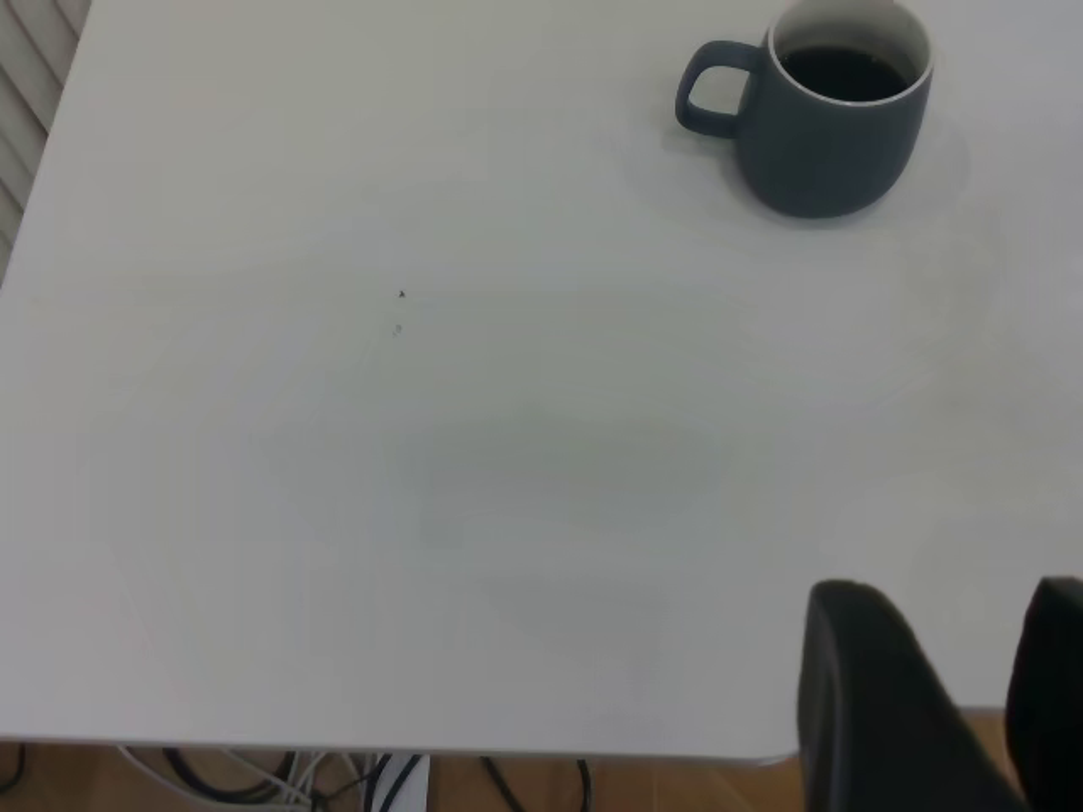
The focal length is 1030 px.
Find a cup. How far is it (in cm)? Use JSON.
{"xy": [824, 126], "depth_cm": 50.6}
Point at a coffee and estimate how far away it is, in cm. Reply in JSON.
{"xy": [843, 75], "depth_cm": 55.4}
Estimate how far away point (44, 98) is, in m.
0.64
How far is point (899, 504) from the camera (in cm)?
49.9
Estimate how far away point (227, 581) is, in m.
0.49
